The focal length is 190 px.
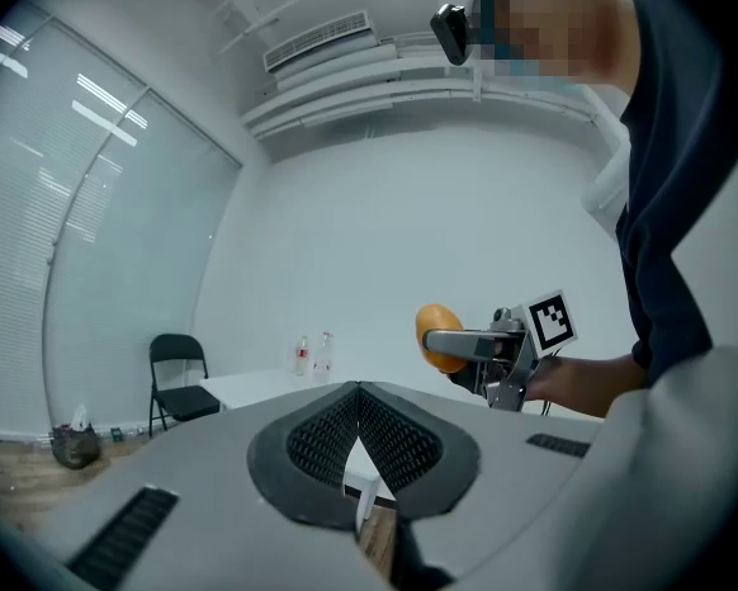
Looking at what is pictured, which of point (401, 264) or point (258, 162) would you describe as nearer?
point (401, 264)

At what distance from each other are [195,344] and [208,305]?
35.3 cm

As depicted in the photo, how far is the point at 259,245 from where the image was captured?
1.491 meters

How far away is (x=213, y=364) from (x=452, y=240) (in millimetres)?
2061

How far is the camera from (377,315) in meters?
1.072

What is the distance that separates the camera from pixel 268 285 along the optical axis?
4.436ft

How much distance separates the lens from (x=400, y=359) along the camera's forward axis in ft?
3.235

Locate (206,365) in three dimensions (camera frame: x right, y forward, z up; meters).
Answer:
(-1.340, 1.232, -0.603)

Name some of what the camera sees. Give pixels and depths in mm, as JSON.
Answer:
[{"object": "potato", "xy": [431, 318], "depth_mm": 238}]

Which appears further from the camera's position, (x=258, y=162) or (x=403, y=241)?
(x=258, y=162)

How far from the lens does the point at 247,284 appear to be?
1.427 metres

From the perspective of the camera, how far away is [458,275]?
39.00 inches

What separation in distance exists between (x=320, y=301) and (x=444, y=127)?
5.671 feet

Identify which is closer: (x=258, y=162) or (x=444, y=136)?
(x=444, y=136)

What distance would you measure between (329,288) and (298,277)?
271 mm

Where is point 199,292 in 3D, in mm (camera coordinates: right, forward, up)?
(-1414, 1266, 15)

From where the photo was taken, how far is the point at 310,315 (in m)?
1.195

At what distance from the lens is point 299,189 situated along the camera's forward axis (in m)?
1.499
